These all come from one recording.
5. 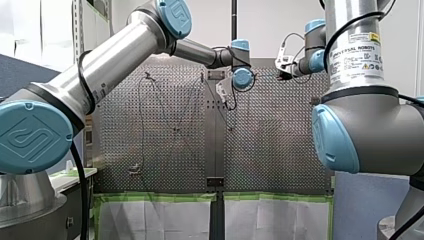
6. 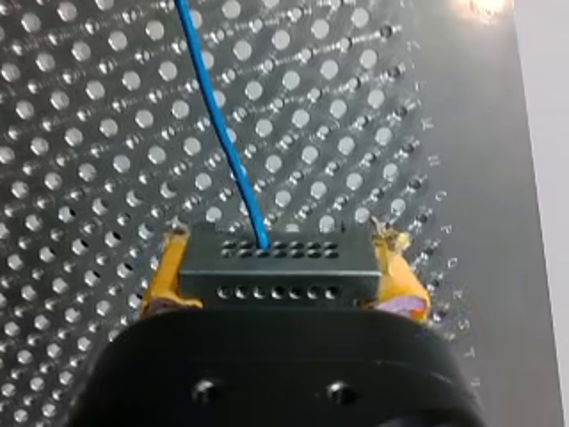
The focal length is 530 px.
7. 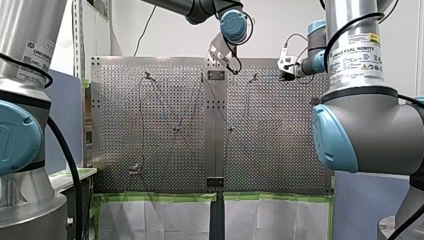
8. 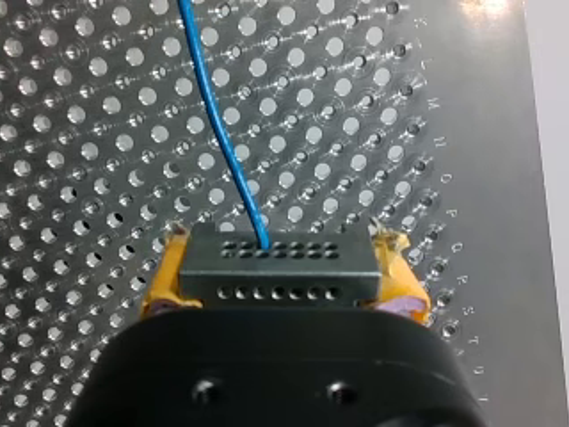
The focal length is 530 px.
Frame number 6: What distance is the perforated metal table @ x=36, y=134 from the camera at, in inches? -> About 11.4 inches.
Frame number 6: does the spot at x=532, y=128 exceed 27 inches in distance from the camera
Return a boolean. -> False
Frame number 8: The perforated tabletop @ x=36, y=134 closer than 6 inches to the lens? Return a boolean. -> False
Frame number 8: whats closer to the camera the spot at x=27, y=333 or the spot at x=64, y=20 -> The spot at x=64, y=20.
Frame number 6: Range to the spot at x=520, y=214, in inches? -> About 12.4 inches.
